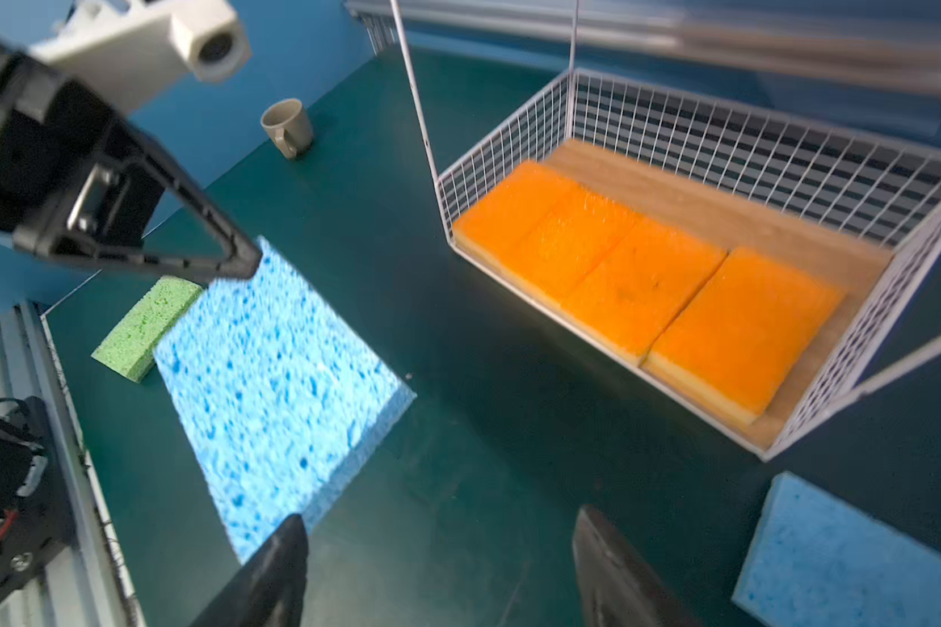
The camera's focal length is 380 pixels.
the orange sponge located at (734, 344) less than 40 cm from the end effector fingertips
yep
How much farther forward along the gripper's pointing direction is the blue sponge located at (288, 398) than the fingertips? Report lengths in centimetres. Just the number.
6.0
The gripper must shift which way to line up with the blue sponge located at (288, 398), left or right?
left
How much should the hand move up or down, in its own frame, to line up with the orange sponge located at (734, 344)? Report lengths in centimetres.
4.7 down
